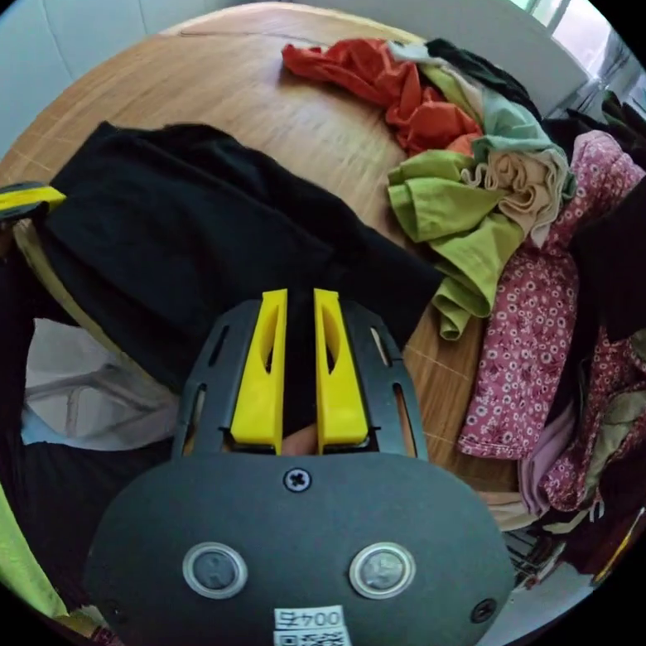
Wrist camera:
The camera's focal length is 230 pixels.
Input: what's the real distance the point at (435, 332) to the point at (185, 320)
Use centimetres. Roughly is fine. Format: JSON
Output: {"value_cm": 35}
Input: The point at (198, 208) — depth (centimetres)? Roughly is fine. Format: JSON
Output: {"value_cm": 27}
Input: Tell me how far into the scene the point at (185, 320) sits, measured from the camera. Use centimetres. Roughly is fine. Format: JSON
Output: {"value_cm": 25}
Input: is the point at (323, 214) behind the point at (435, 332) depth-wise
Format: JSON
Output: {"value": false}
Input: Could you estimate how far the point at (122, 166) is from the camera (centimetres)? Roughly is fine. Format: JSON
Output: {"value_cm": 25}
